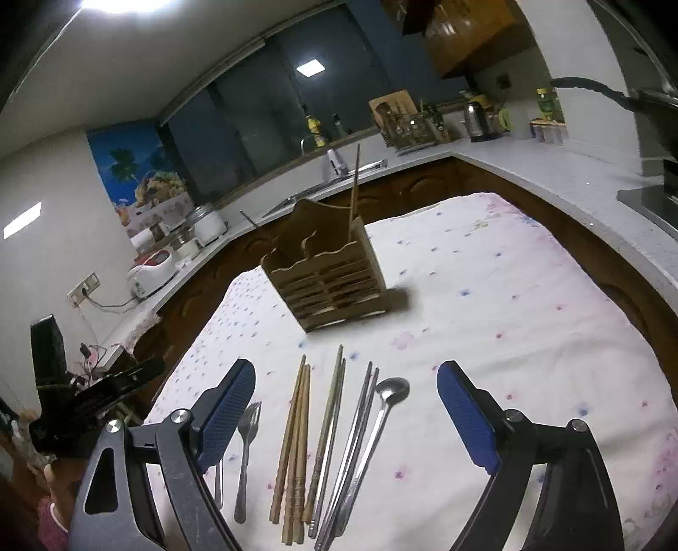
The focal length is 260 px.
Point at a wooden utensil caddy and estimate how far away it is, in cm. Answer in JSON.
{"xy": [328, 279], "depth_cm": 36.7}
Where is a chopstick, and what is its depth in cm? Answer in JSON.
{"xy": [353, 195], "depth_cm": 35.6}
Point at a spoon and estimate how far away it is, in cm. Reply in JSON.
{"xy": [383, 407], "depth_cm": 25.1}
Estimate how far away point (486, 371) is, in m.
0.229
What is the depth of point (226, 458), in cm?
25.6
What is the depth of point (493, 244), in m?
0.396
